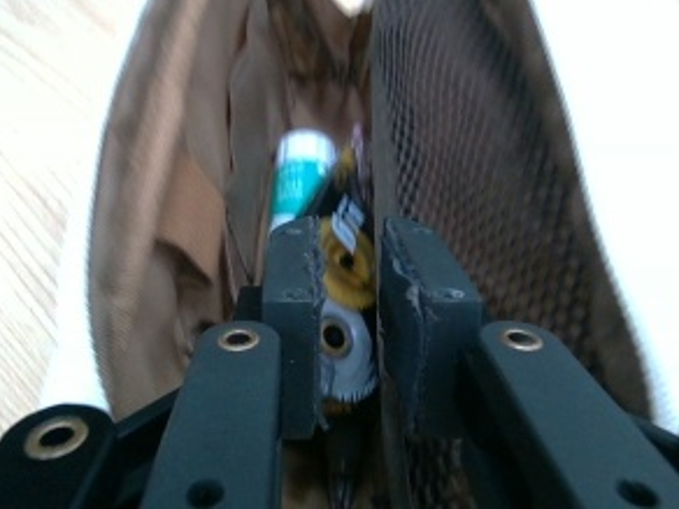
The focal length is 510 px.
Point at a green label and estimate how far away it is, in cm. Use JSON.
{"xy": [301, 175], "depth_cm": 19.0}
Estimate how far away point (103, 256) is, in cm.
8.2
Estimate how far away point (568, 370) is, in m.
0.065
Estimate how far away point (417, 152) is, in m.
0.159
